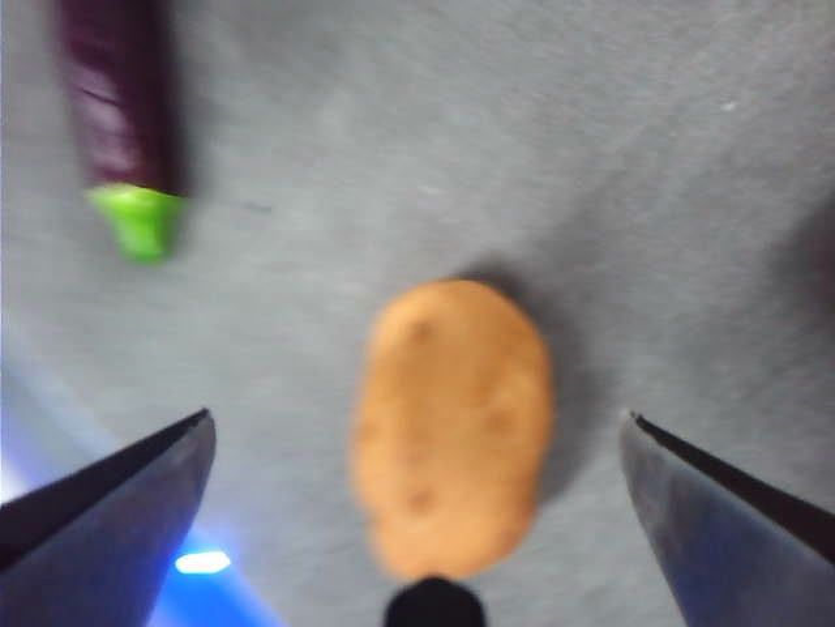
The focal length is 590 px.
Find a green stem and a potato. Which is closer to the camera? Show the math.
Green stem: pixel (141, 220), depth ≈ 23.4 cm
Potato: pixel (453, 423), depth ≈ 16.8 cm
Comparison: 16.8 < 23.4
Closer: potato
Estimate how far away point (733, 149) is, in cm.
20.1
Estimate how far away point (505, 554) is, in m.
0.174
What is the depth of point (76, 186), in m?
0.262
